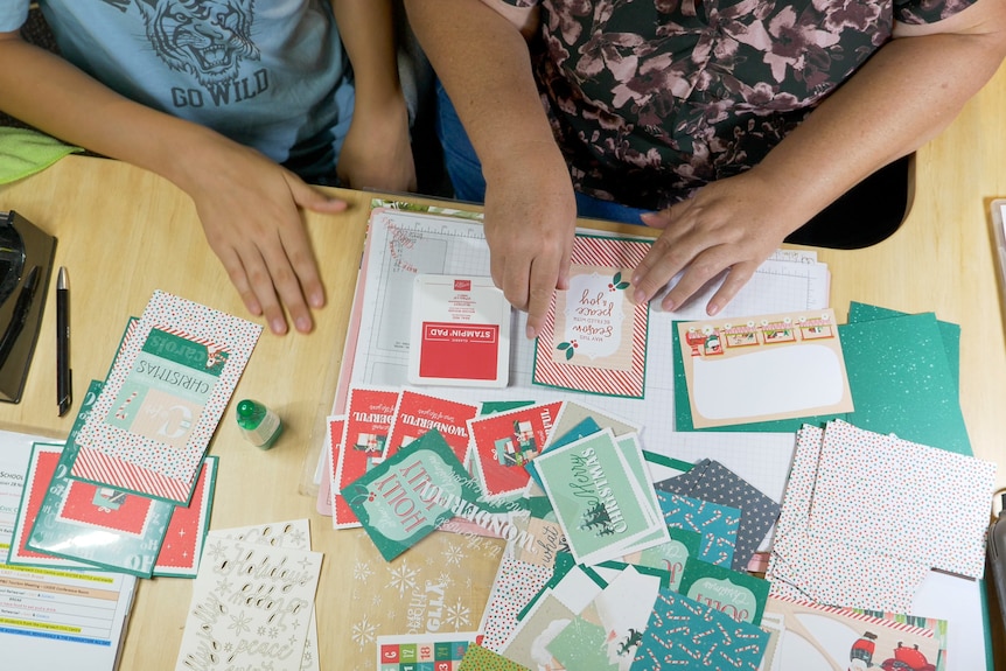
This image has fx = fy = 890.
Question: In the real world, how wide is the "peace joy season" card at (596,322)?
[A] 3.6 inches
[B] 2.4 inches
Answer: A

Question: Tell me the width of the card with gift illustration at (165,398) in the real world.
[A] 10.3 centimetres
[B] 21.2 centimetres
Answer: A

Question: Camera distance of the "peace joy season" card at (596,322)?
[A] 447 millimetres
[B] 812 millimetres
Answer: B

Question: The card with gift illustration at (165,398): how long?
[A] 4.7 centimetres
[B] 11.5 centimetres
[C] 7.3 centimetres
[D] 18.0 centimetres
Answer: D

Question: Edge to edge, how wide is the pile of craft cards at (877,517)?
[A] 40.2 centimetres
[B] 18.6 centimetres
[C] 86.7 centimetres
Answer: B

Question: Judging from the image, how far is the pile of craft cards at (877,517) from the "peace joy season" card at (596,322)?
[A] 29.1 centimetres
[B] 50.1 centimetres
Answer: A

